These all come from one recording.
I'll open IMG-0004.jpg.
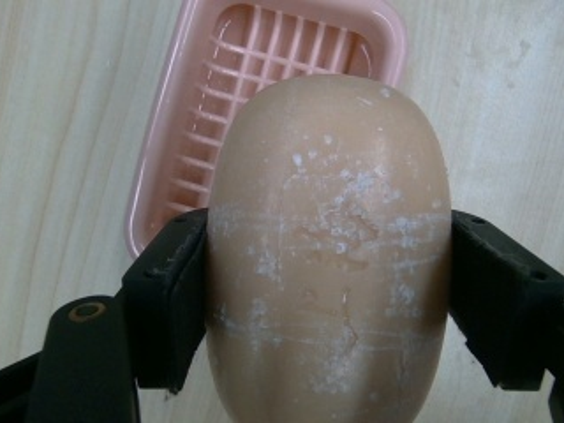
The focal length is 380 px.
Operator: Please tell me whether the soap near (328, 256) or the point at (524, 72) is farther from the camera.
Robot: The point at (524, 72) is more distant.
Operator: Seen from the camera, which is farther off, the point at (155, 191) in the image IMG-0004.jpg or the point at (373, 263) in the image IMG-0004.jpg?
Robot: The point at (155, 191) in the image IMG-0004.jpg is the farther one.
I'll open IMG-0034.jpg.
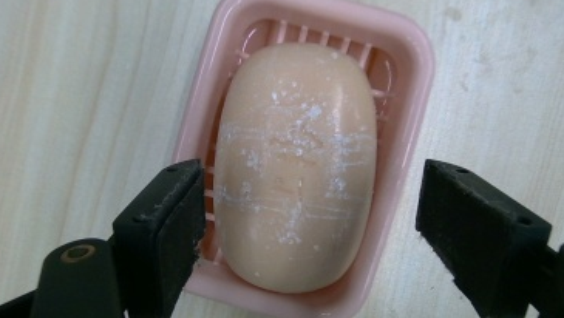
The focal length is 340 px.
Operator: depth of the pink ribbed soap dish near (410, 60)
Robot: It's about 12.5 centimeters away.
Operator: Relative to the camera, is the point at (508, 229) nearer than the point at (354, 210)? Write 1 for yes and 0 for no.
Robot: 1
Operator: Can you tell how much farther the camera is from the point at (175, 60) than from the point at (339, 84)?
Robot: It's 4.4 centimeters deeper.
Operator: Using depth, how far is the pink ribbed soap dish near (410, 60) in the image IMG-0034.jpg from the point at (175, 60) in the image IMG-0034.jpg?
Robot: That's roughly 10.2 centimeters.
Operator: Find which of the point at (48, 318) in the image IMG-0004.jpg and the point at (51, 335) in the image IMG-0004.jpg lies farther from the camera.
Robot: The more distant is the point at (48, 318) in the image IMG-0004.jpg.
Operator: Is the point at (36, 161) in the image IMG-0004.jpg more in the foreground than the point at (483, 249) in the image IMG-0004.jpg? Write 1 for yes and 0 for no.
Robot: 0
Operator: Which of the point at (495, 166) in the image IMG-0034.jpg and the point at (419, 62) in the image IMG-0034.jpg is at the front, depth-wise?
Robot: That's the point at (419, 62) in the image IMG-0034.jpg.
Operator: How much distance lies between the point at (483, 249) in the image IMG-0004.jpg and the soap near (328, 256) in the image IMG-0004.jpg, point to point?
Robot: approx 3.2 centimeters
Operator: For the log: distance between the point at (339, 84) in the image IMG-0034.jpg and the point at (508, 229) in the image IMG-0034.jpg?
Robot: Looks like 6.5 centimeters.
